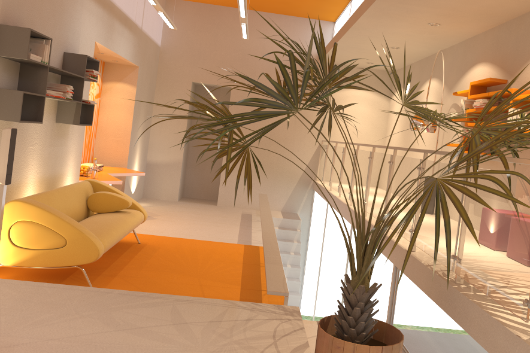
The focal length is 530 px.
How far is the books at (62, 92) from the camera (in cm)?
547.3
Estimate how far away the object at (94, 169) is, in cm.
741.6
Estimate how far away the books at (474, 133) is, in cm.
672.4
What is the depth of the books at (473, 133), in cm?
672.6
